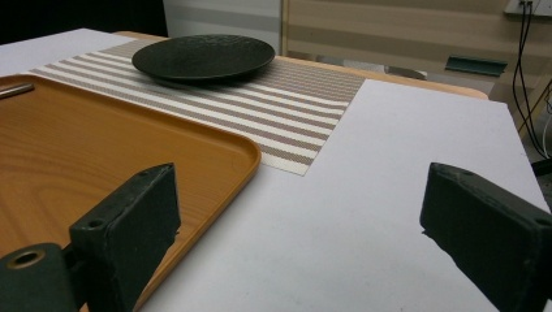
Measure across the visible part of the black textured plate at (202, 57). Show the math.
True size ~ 20.0 cm
Edge pixels: (133, 58), (272, 58)
Size in the image = 272 - 133 = 139 px
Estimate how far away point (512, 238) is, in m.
0.06
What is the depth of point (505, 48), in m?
1.13
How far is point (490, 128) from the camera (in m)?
0.31
